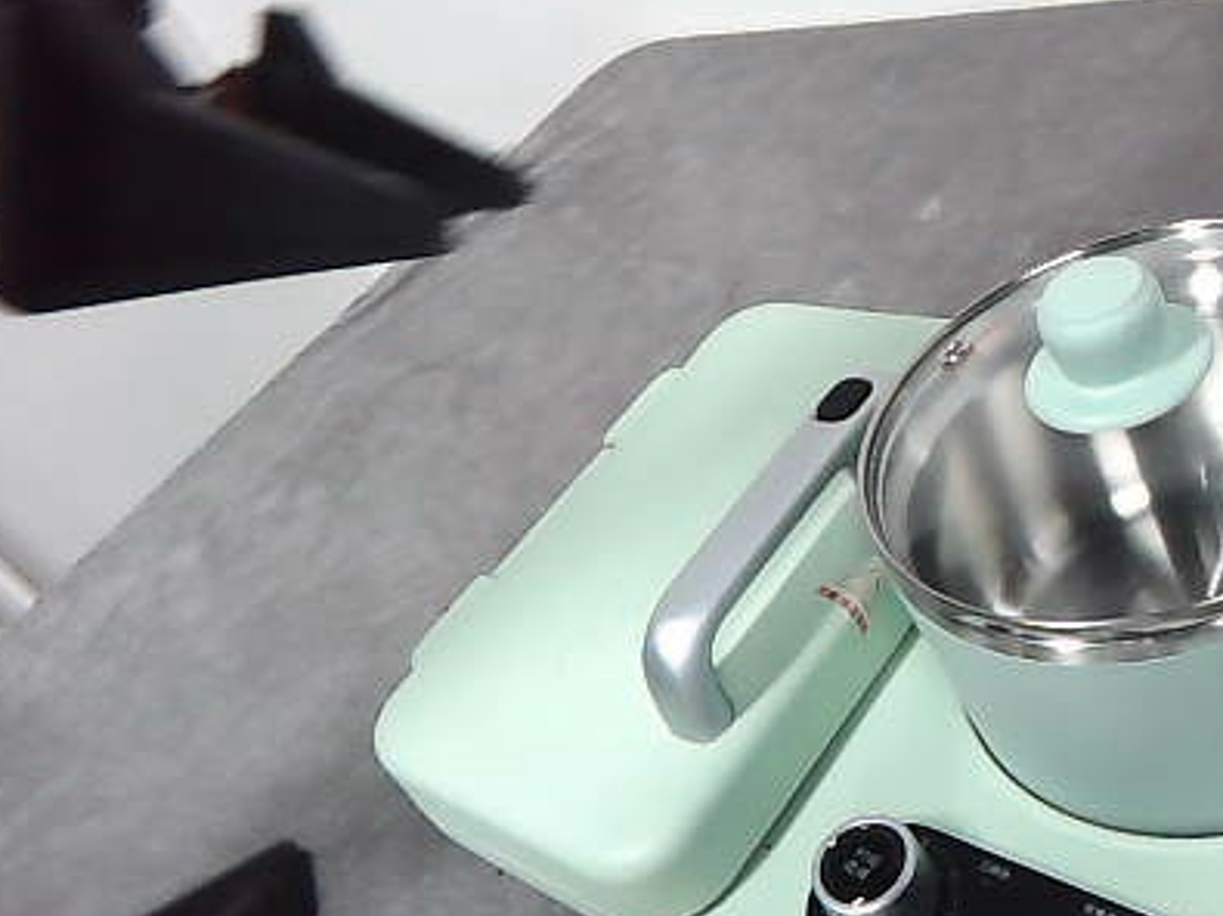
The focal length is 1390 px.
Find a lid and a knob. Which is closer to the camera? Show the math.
Lid: pixel (1175, 431), depth ≈ 35.4 cm
Knob: pixel (877, 892), depth ≈ 39.3 cm
Compare the depths: 35.4 < 39.3
Closer: lid
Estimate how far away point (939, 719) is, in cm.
45.1
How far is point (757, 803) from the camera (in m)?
0.438
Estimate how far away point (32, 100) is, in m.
0.284
